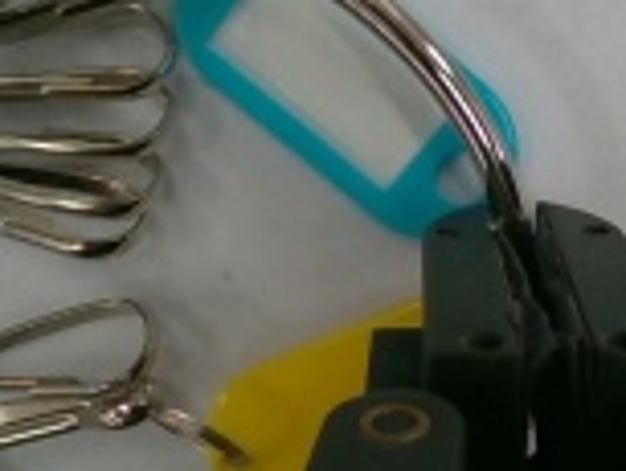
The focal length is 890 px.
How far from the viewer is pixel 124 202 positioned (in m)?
0.11

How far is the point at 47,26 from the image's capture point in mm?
111

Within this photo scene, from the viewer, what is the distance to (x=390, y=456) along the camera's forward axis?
66mm

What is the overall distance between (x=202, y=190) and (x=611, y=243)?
5.5 cm

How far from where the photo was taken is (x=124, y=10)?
0.370 feet

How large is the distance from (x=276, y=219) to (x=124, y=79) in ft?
0.08

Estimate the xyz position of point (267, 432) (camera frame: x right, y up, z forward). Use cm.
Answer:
(-0.5, -2.5, 11.7)

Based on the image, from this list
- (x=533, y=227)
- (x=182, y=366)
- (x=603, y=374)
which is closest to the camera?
(x=603, y=374)

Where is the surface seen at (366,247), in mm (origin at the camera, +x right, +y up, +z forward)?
(7, -2, 116)

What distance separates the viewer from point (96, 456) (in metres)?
0.13

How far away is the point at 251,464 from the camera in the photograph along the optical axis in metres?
0.12

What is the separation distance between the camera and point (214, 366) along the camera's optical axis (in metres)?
0.12

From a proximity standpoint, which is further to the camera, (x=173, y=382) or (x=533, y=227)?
(x=173, y=382)

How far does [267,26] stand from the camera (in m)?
0.11

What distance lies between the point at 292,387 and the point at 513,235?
0.04 metres

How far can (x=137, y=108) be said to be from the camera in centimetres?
11.5

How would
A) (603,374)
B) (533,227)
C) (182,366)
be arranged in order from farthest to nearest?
(182,366), (533,227), (603,374)

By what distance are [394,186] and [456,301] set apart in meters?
0.04

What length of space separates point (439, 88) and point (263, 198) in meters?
0.03

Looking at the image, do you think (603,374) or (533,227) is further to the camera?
(533,227)

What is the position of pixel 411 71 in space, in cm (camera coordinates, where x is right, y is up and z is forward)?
(1.2, 2.0, 11.0)
